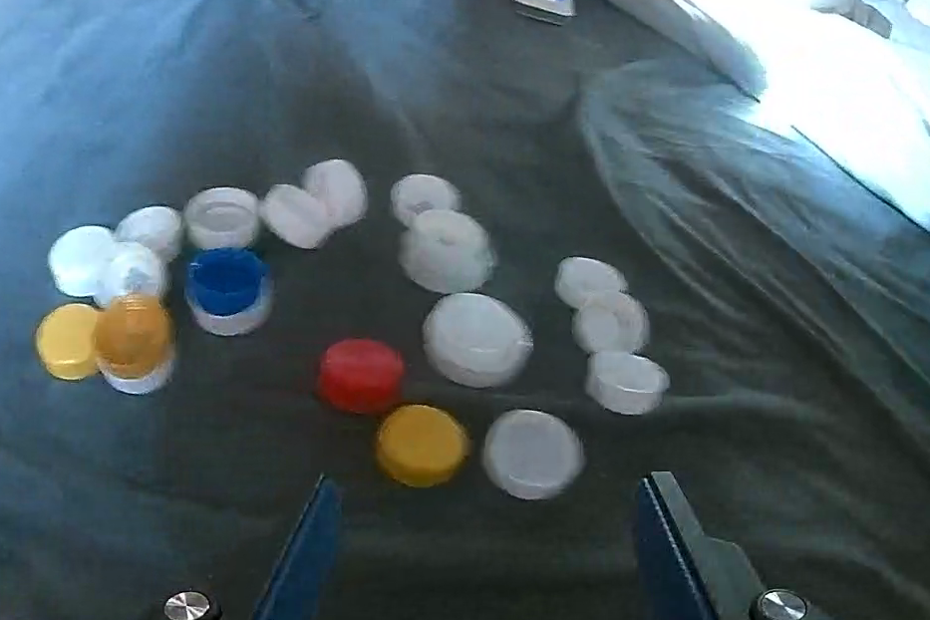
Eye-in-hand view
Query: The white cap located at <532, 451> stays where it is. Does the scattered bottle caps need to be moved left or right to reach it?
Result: right
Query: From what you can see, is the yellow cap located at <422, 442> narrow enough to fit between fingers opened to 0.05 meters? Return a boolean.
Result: true
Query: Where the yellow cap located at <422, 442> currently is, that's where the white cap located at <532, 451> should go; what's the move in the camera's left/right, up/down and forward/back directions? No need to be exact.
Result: left: 0.04 meters, up: 0.00 meters and back: 0.01 meters
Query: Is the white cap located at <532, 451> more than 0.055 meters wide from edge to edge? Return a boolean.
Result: false
